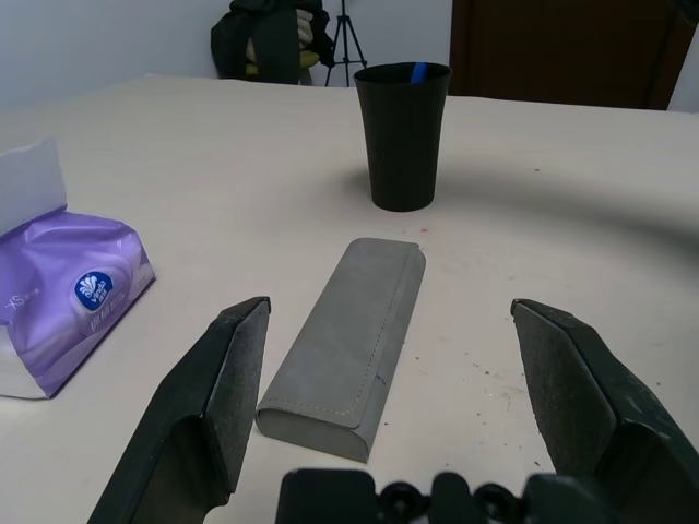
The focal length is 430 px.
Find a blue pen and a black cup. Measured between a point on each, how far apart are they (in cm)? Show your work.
Blue pen: pixel (421, 68), depth ≈ 37.0 cm
Black cup: pixel (401, 111), depth ≈ 33.0 cm
Offset in the image plane ≈ 5.6 cm
Depth offset = 37.0 - 33.0 = 4.0 cm
Distance = √(offset in the image plane² + depth offset²) = √(5.6² + 4.0²) = 6.9 cm
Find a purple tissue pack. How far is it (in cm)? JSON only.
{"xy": [76, 270], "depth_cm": 26.4}
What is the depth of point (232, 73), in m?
1.645
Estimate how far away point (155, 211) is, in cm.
43.2
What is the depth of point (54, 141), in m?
0.262
